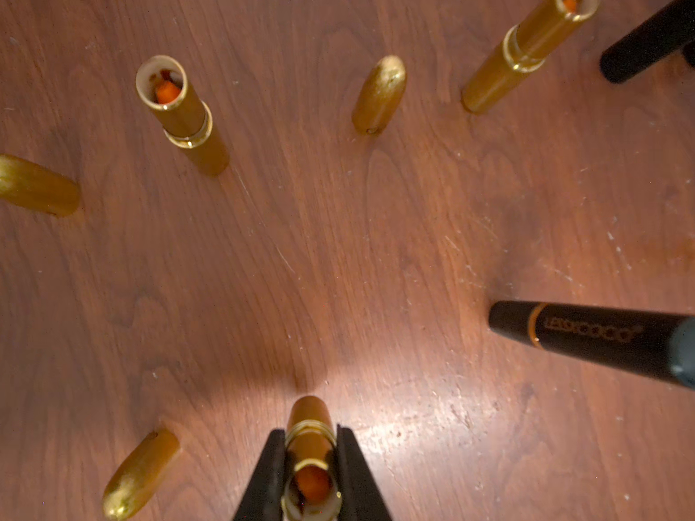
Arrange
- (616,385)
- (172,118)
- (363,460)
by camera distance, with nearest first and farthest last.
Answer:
(363,460) → (172,118) → (616,385)

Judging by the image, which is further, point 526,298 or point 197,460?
point 526,298

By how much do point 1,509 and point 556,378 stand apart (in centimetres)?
29.0

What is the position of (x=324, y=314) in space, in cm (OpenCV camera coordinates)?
(-1.3, 2.7, 15.6)

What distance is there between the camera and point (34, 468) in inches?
4.99

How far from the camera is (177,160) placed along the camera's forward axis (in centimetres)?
14.6

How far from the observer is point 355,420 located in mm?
156

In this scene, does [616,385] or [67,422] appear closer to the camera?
[67,422]

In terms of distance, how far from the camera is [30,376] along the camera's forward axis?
128 mm

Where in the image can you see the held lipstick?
(309, 414)

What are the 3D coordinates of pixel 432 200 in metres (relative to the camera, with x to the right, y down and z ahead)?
(0.045, -0.030, 0.170)

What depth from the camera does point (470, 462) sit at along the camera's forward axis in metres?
0.17

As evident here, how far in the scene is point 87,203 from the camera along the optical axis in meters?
0.14

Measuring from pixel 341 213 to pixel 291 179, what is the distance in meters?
0.03

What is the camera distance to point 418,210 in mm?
168

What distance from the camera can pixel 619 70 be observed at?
184 mm

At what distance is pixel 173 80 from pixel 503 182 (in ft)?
0.54

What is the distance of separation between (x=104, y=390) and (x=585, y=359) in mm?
210
